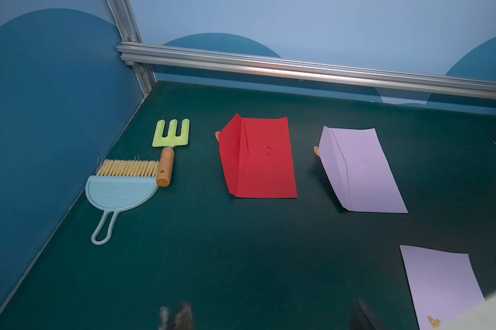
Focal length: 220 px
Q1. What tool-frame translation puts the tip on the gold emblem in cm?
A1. Right 21.7 centimetres, down 20.4 centimetres, forward 12.1 centimetres.

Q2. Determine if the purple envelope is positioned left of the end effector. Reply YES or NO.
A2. NO.

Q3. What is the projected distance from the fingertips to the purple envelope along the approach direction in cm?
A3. 16.5 centimetres.

